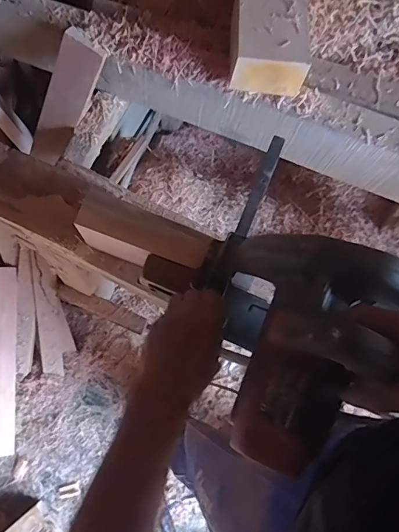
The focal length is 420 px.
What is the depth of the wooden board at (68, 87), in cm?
79.7
